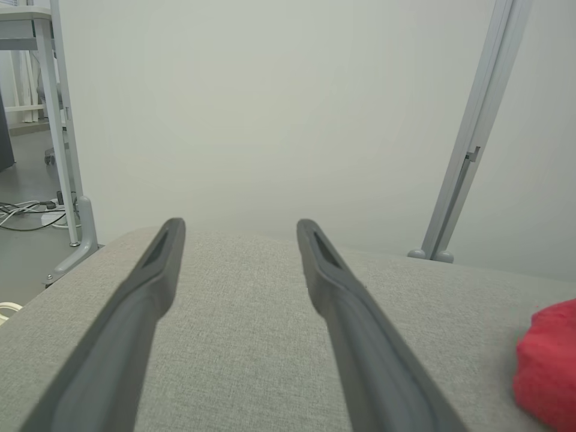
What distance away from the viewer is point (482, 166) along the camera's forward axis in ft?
2.300

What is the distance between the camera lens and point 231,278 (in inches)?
14.64

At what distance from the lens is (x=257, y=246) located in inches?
18.11

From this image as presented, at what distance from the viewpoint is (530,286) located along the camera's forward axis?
44.2cm

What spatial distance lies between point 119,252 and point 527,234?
2.908ft

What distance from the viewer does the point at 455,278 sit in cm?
44.0

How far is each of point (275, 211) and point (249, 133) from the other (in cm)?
21.4

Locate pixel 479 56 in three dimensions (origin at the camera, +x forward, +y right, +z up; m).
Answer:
(0.610, 0.380, 0.318)

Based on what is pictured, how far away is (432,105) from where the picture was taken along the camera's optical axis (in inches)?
25.66

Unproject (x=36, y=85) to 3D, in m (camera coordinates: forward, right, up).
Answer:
(2.569, -2.517, 1.320)

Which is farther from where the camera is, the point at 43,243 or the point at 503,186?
the point at 43,243

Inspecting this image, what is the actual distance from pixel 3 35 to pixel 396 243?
1.387 metres

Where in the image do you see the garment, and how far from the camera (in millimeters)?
[574,360], 229 millimeters

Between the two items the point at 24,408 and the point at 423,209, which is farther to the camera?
the point at 423,209

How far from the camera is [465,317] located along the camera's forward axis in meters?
0.351

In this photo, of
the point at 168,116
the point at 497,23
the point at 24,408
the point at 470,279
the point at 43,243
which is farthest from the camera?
the point at 43,243

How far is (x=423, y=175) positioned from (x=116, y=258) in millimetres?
656

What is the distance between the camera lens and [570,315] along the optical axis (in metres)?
0.272
